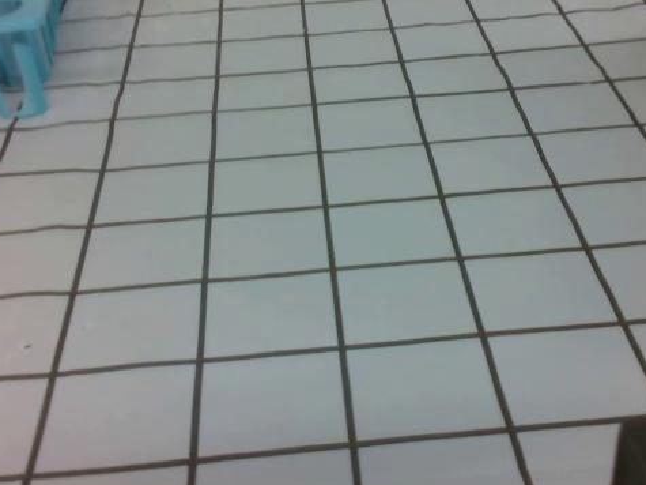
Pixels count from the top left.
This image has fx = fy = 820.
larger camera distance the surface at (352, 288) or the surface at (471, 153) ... surface at (471, 153)
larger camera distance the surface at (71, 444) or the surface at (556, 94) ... surface at (556, 94)
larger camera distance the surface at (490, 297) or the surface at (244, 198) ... surface at (244, 198)
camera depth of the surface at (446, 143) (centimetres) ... 37.2
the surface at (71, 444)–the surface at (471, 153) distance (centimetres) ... 20.7
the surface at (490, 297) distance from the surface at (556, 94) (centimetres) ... 14.6
